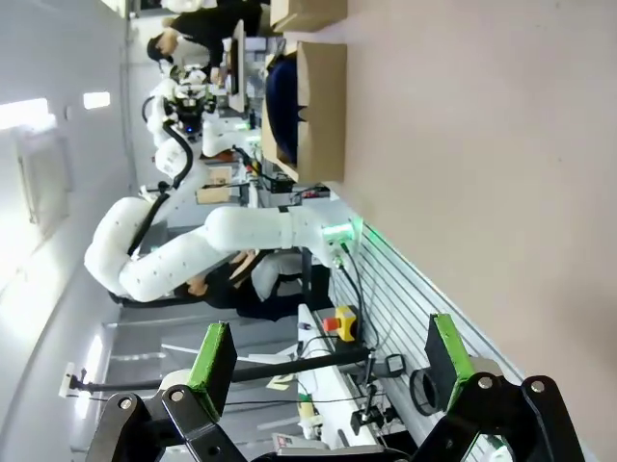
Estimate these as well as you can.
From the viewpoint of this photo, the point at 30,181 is 207.7 cm away.
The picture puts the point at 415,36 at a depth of 34.4 cm.
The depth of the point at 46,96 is 232.4 cm.
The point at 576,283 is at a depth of 20.0 cm.
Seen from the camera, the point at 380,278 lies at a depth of 82.6 cm.
